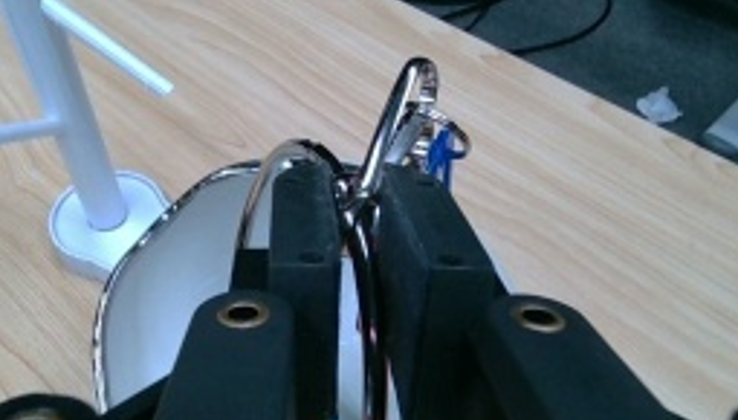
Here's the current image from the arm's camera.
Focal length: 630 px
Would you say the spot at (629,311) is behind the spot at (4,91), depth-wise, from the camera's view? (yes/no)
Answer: No
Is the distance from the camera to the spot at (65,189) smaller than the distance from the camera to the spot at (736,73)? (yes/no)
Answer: Yes
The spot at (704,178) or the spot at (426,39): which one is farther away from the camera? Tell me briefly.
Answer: I'd go with the spot at (426,39).
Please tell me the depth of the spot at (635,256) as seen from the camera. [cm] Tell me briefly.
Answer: 32.5 cm from the camera.
